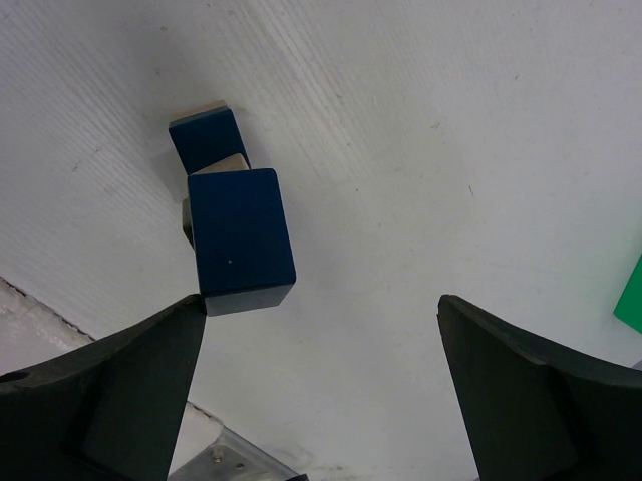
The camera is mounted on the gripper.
> Taking the spot at (x=176, y=56) as the reference, how far behind it is the spot at (x=384, y=311) in depth?
About 12.6 centimeters.
> How far would I have to move to get from the spot at (x=185, y=244) to the spot at (x=66, y=136) in a straight line?
About 8.3 centimeters.
> Checking: how far is the spot at (x=185, y=244) from my camera right now?
About 24.1 centimeters.
> From this vantage point, how far off is the spot at (x=66, y=136)?
About 19.7 centimeters.
> At what distance from the camera does the spot at (x=177, y=390) appear?
About 12.0 centimeters.
> Which one is less deep in the scene, the spot at (x=552, y=407) or the spot at (x=348, y=357)?
The spot at (x=552, y=407).
> Estimate the real-world distance between the spot at (x=177, y=390) and the spot at (x=384, y=311).
About 22.3 centimeters.
> Roughly how far is the spot at (x=348, y=357) from the spot at (x=176, y=56) in the actual scene?
About 25.3 centimeters.
